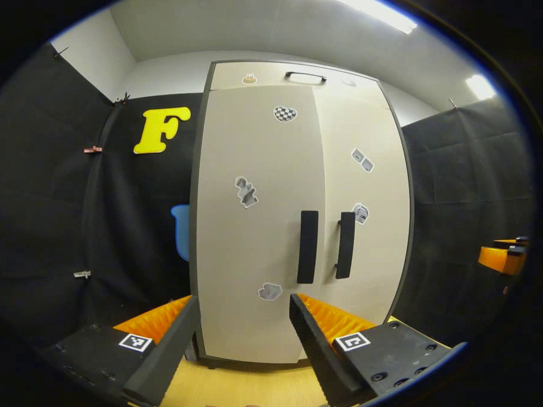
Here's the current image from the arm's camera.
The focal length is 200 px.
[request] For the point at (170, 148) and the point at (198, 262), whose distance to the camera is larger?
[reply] the point at (170, 148)
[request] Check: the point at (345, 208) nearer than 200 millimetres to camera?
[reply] nope
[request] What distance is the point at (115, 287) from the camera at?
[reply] 610 millimetres
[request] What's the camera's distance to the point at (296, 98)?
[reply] 377 millimetres
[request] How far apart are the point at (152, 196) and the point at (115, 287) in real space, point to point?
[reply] 570 millimetres
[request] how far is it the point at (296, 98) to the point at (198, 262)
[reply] 455 millimetres
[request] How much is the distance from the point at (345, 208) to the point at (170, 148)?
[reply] 830 millimetres
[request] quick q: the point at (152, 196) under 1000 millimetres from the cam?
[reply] yep
